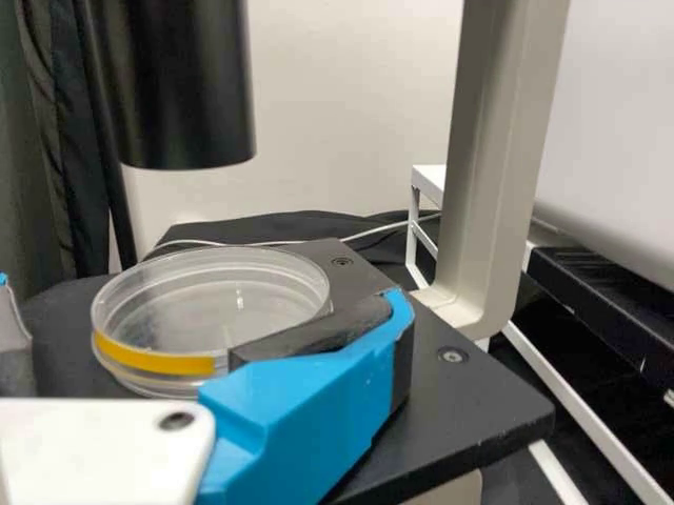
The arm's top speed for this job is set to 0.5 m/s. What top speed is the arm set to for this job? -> The arm's top speed is set to 0.5 m/s.
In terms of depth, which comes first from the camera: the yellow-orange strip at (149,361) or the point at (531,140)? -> The yellow-orange strip at (149,361).
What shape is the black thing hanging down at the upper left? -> It is shaped like a cylinder.
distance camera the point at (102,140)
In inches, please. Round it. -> 30 inches.
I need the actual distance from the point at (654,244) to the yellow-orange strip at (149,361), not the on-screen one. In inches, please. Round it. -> 10 inches.
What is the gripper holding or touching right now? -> A clear petri dish.
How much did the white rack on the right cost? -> I can't tell its price from a photo.
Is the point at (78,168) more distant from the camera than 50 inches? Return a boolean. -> False
